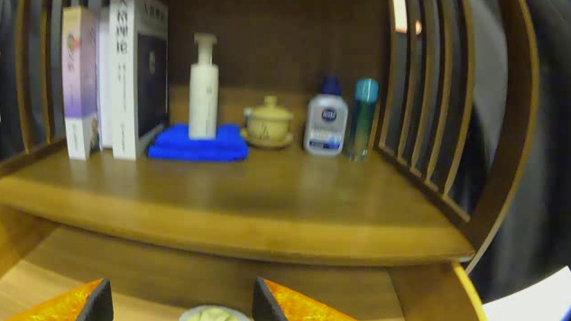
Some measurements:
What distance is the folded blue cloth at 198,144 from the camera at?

Estimated at 389 mm.

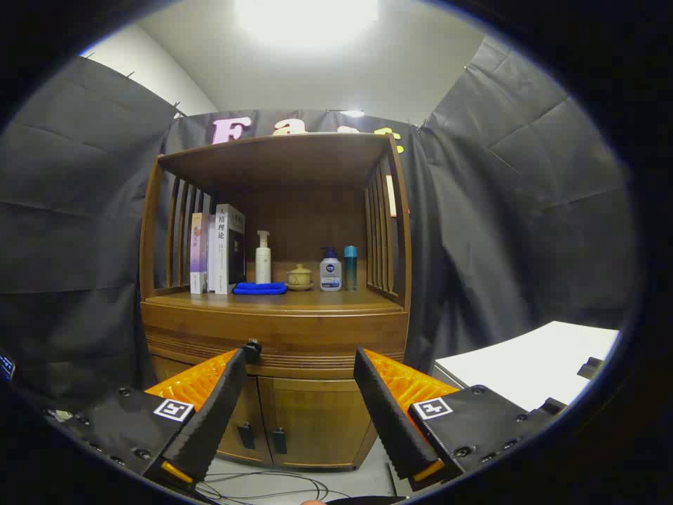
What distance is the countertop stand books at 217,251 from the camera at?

Estimated at 546 mm.

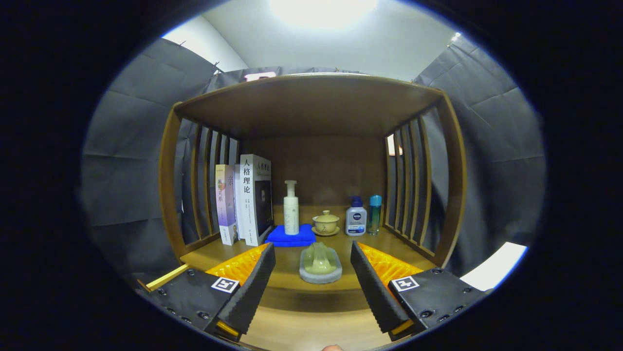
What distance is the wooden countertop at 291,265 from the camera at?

Estimated at 290 mm.

